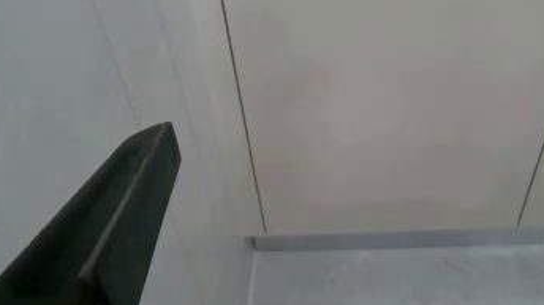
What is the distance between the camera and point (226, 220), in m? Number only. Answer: 0.668
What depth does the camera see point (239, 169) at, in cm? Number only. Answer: 68.2
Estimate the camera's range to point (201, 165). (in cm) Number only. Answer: 55.3
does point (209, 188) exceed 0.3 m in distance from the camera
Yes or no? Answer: yes
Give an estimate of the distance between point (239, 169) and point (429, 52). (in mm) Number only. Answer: 282
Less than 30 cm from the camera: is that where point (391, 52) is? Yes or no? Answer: no
